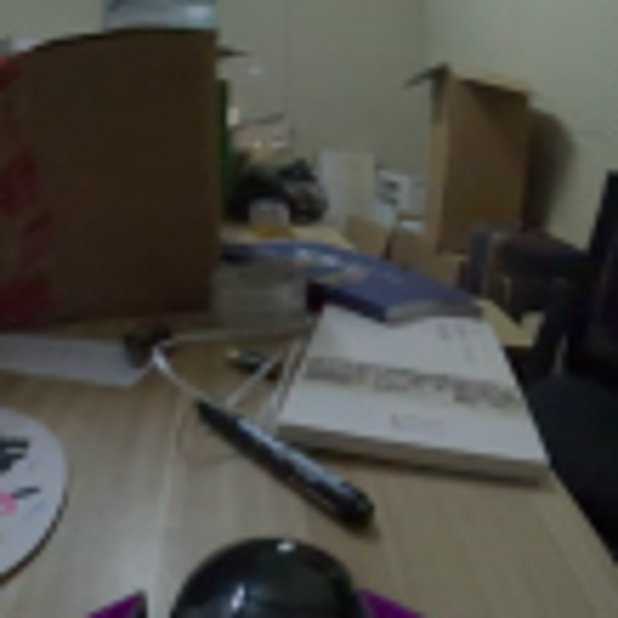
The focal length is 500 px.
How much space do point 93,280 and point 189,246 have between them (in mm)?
108

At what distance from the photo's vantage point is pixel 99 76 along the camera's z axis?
1.378 ft

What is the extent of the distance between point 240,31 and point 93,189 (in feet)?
11.52

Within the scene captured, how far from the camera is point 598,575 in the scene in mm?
204

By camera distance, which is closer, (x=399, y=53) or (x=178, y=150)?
(x=178, y=150)

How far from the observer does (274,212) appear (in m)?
0.99

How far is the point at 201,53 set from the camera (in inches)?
17.46

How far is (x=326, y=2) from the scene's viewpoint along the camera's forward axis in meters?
3.30

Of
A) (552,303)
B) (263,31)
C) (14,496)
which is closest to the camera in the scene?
(14,496)

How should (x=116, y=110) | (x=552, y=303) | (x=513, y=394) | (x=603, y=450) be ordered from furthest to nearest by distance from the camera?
(x=552, y=303)
(x=603, y=450)
(x=116, y=110)
(x=513, y=394)

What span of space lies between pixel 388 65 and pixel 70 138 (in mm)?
3628

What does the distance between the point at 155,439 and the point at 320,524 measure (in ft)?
0.42

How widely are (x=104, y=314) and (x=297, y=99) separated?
134.37 inches

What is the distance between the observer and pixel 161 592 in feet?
0.61

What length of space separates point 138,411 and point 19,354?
18.3cm

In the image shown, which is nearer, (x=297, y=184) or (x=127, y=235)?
(x=127, y=235)

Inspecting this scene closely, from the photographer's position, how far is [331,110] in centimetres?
356.4

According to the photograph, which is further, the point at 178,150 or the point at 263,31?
the point at 263,31

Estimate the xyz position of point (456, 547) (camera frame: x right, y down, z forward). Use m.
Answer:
(0.080, 0.117, 0.227)

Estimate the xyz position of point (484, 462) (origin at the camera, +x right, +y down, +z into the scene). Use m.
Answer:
(0.112, 0.089, 0.286)

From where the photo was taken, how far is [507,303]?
1.69m

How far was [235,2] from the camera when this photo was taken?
323.9 cm

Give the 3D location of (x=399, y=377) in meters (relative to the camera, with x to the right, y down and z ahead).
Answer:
(0.071, 0.050, 0.378)
